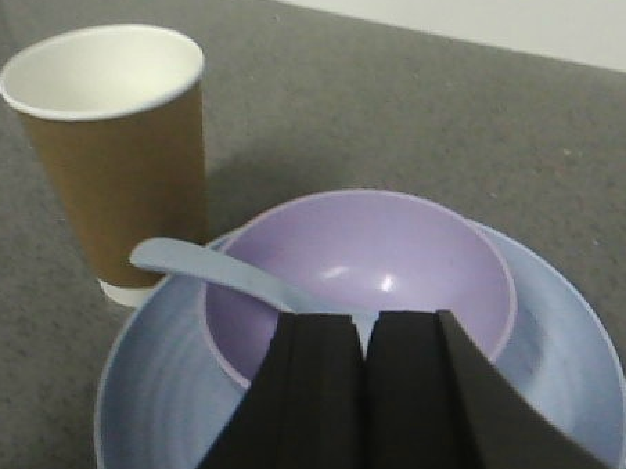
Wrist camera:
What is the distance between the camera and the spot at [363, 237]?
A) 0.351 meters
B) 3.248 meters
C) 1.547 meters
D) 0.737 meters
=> A)
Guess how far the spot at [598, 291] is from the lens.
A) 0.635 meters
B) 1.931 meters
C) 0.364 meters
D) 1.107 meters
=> C)
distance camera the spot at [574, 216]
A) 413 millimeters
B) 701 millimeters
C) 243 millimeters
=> A)
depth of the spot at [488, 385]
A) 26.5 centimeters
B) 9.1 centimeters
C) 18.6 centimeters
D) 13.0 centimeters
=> B)
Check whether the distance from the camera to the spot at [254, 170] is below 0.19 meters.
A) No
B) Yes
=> A)
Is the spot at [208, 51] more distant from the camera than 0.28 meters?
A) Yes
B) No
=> A)
